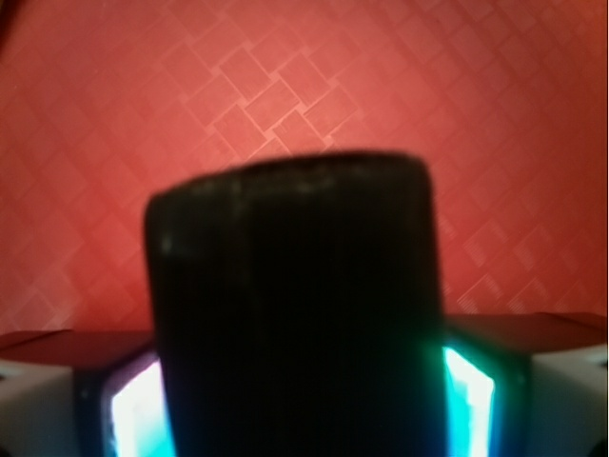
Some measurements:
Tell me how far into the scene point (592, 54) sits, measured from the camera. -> Approximately 6.6 cm.
